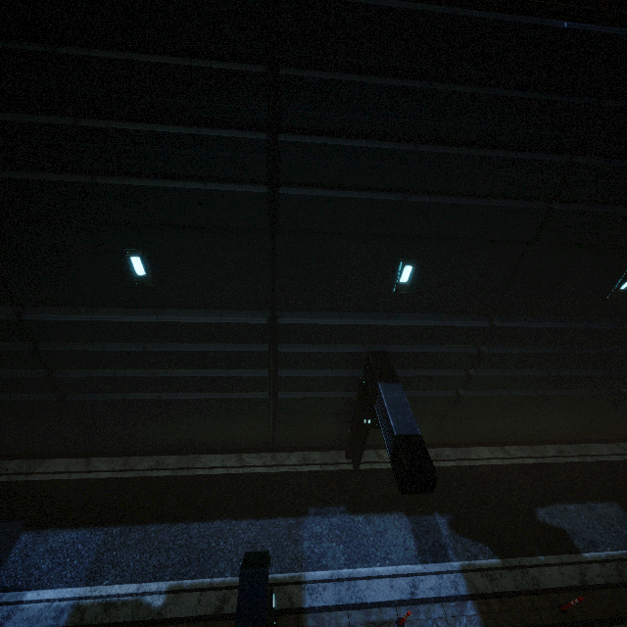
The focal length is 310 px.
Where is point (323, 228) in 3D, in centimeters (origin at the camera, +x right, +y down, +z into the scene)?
(22, -180, 666)

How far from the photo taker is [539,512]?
404 inches

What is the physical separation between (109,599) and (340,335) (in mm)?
8752

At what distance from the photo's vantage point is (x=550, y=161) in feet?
20.4

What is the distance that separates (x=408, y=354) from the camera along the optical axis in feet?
29.3

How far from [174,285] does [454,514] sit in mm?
10841

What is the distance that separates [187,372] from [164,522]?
461 cm

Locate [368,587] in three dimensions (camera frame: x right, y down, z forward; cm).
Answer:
(148, 731, 837)

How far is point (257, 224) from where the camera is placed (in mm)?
6500

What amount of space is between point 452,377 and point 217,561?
8469 millimetres

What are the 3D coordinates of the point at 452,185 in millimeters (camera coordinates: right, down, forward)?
(2805, -2587, 6344)

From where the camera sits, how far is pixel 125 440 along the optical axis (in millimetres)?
10531

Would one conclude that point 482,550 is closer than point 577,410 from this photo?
Yes

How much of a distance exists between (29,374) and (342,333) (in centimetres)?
842

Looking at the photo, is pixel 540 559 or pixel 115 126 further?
pixel 540 559

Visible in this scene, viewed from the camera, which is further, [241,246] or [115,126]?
[241,246]

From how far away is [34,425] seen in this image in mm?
9781

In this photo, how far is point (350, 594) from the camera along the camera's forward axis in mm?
8227

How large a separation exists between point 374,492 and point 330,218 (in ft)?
29.4

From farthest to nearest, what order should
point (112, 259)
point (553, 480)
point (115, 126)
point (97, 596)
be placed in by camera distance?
1. point (553, 480)
2. point (97, 596)
3. point (112, 259)
4. point (115, 126)

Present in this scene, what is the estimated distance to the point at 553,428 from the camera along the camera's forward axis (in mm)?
12062

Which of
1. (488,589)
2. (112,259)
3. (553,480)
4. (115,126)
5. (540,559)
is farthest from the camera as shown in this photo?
(553,480)

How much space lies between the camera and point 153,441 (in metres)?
10.7
